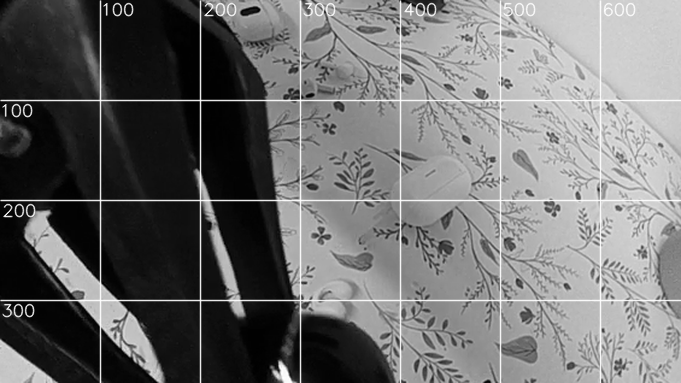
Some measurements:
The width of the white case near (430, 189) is 38 mm.
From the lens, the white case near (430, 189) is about 274 mm away.
